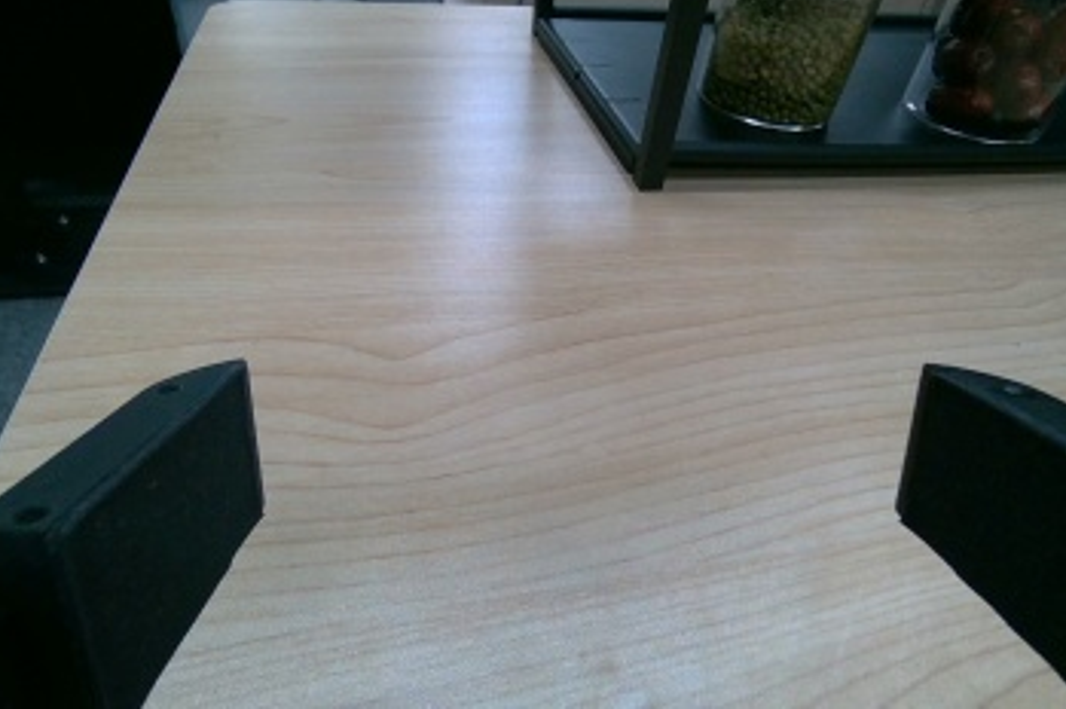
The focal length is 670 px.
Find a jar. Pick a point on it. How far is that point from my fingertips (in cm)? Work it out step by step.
Where the fingertips would meet: at (572, 386), depth ≈ 11.4 cm
Jar: at (792, 22), depth ≈ 27.5 cm
Ahead = object depth − fingertip depth = 27.5 − 11.4 = 16.1 cm
Right of the fingertips ≈ 10.6 cm
Down from the fingertips ≈ -14.1 cm
Total distance = √(ahead² + right² + down²) = √(16.1² + 10.6² + (-14.1)²) = 23.9 cm
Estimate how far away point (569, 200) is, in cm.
25.5
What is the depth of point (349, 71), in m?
0.34
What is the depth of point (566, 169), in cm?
27.4
